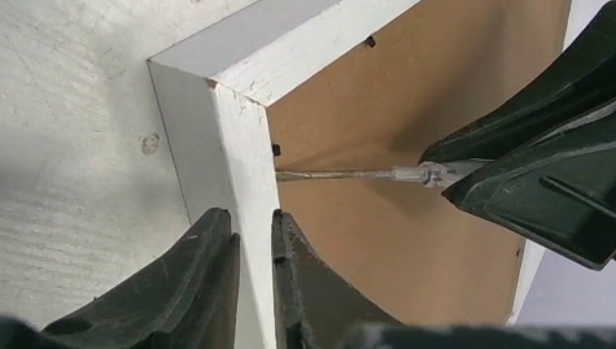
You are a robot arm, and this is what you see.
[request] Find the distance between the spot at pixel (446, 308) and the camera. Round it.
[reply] Approx. 41 cm
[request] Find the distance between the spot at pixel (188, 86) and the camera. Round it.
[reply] Approx. 15 cm
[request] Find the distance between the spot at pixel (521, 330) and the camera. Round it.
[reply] Approx. 3 cm
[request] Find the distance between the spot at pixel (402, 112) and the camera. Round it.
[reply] Approx. 26 cm
